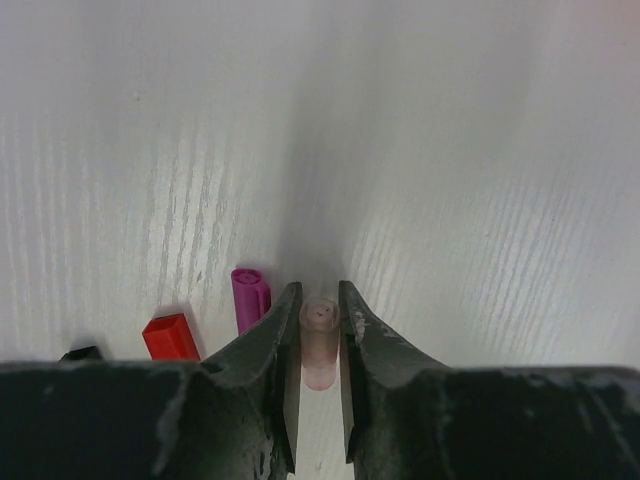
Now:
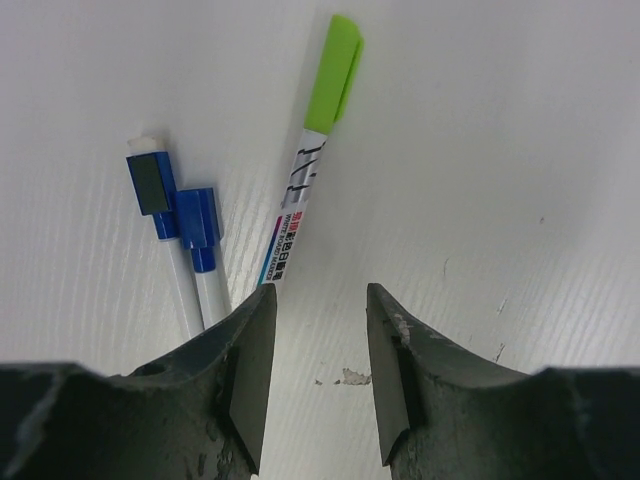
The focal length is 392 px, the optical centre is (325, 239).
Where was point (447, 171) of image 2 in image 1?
out of view
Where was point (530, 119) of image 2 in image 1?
out of view
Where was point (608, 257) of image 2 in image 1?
out of view
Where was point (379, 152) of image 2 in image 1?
out of view
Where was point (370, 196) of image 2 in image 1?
out of view
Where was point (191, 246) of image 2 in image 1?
out of view
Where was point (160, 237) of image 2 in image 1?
out of view
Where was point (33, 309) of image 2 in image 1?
out of view
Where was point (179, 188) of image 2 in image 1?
out of view
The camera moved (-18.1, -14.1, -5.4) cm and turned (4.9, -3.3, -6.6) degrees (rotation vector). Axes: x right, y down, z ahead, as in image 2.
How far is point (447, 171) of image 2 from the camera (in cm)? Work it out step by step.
Match in image 1: out of view, so can't triangulate
Depth by eye ≈ 15.8 cm
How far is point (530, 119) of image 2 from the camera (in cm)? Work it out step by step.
Match in image 1: out of view, so can't triangulate
Depth by eye ≈ 15.4 cm
